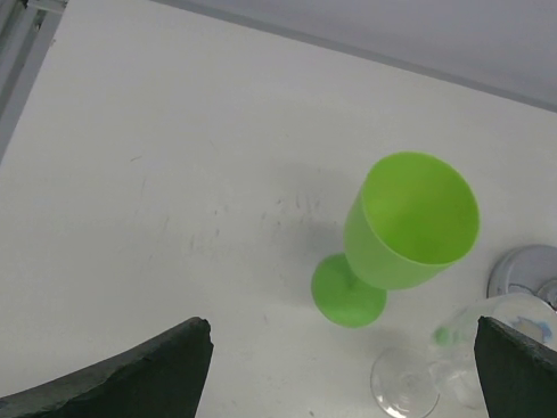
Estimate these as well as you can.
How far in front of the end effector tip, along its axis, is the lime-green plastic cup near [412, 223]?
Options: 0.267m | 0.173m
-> 0.173m
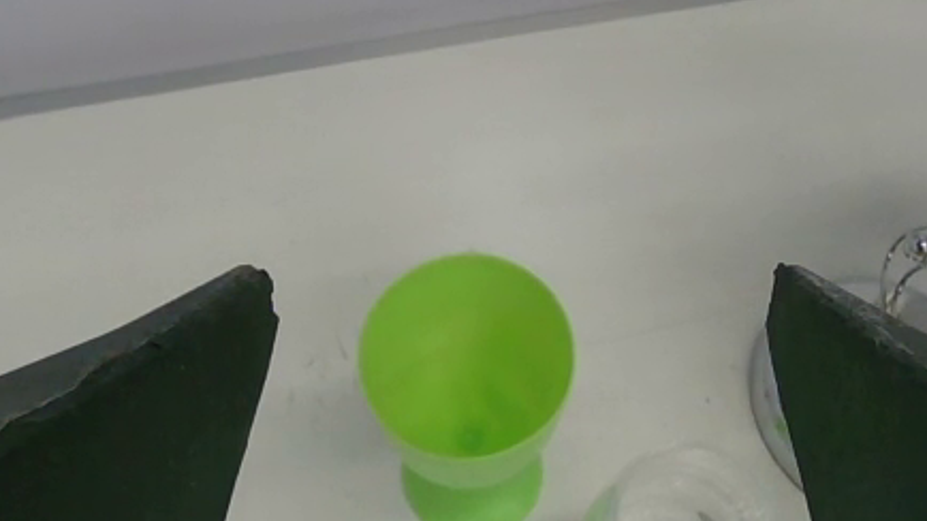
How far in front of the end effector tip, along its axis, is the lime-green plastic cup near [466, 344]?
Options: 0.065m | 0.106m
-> 0.106m
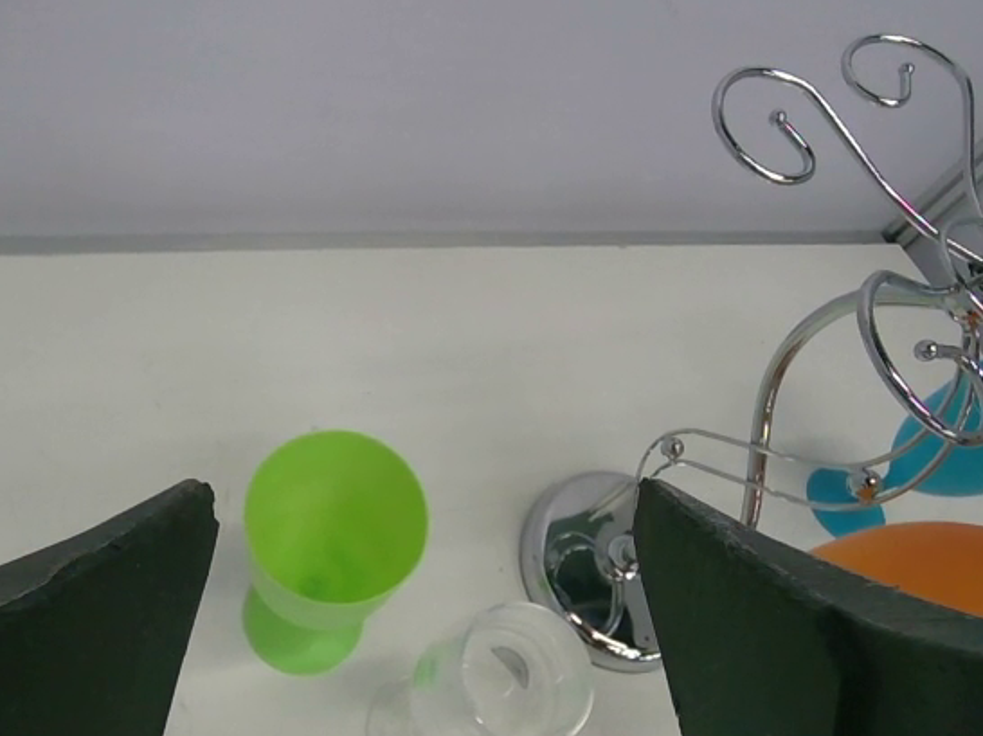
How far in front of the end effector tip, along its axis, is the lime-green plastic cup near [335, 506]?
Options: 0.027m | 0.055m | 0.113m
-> 0.113m
